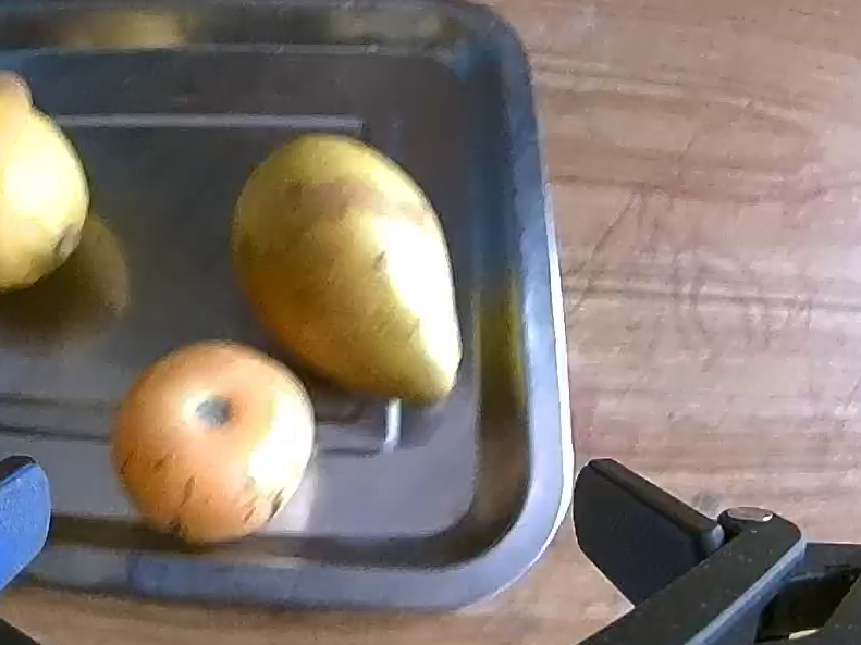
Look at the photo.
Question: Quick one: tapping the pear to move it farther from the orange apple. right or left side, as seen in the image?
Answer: left

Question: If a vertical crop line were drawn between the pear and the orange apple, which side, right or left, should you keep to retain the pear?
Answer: right

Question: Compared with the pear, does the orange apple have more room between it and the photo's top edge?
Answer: yes

